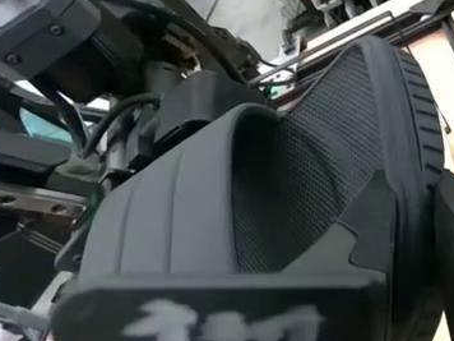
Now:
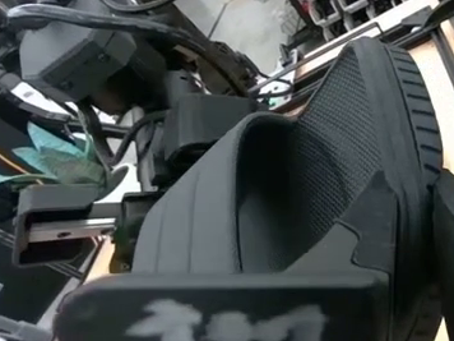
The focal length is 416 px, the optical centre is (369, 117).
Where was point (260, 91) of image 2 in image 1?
[262, 80]
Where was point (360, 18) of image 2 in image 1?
[361, 3]
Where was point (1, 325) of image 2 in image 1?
out of view
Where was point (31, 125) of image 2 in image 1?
[23, 111]
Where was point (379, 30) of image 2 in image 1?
[389, 18]
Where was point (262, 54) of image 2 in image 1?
[262, 38]
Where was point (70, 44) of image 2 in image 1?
moved
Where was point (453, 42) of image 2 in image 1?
out of view
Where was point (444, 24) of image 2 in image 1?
out of view
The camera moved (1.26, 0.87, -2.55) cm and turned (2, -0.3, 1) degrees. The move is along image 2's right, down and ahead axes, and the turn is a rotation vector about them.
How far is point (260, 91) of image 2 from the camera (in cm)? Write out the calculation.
Same point in image 1: (262, 80)
Lens distortion: small
Corrected for the turn = (262, 80) rotated by (-2, 0.3, -1) degrees = (264, 96)
Shift in y = 96 - 91 = 5 px, too small to triangulate
Depth by eye ≈ 83.4 cm
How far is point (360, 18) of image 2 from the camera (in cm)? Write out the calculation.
Same point in image 1: (361, 3)
Lens distortion: small
Corrected for the turn = (361, 3) rotated by (-2, 0.3, -1) degrees = (361, 19)
Shift in x = 361 - 360 = 1 px, too small to triangulate
Depth by eye ≈ 261.7 cm
